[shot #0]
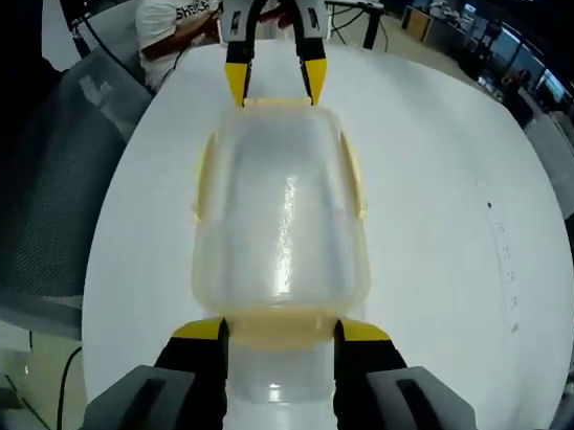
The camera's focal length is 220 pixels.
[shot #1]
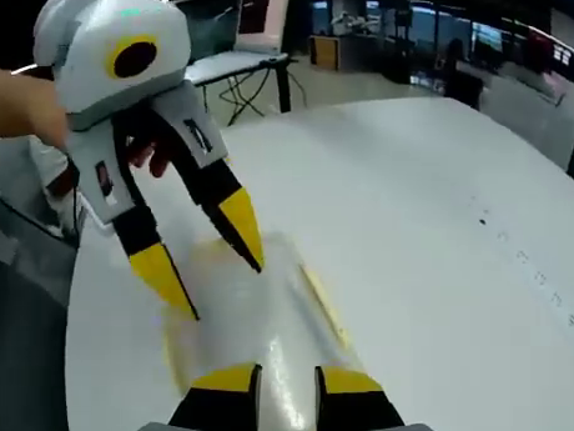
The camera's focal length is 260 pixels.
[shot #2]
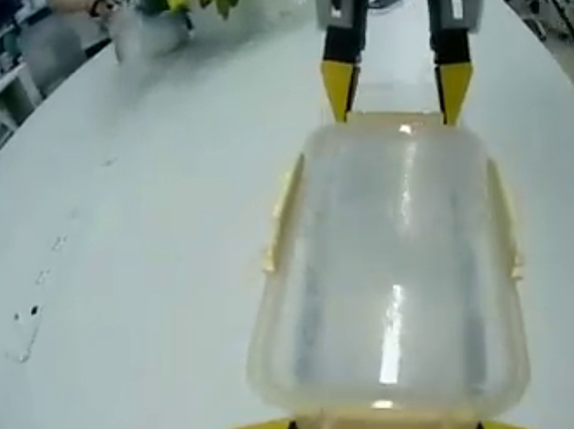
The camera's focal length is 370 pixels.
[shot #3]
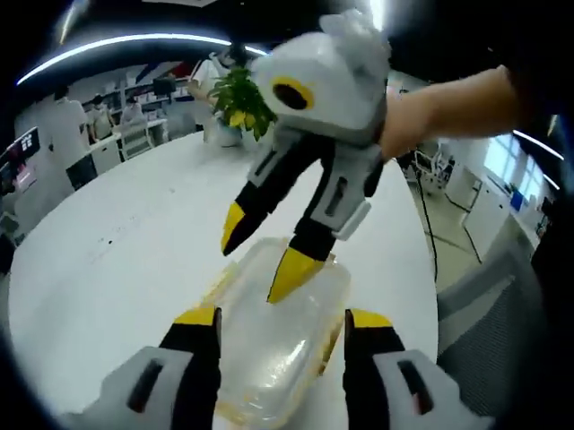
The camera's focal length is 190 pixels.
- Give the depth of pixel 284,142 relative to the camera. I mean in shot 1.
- 20.0 inches
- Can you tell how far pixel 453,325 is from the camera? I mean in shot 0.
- 7.0 inches
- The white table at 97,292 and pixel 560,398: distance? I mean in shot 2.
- 14.3 inches
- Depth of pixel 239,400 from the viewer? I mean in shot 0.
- 5.8 inches
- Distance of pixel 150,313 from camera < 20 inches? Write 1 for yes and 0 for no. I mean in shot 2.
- 1
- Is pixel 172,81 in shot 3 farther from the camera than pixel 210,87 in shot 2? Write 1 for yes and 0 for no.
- 1
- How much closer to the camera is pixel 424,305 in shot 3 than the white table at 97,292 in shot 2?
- 3.3 inches
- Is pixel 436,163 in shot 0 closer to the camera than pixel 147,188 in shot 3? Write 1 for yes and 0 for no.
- 1
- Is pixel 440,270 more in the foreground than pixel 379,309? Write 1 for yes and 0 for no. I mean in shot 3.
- 0
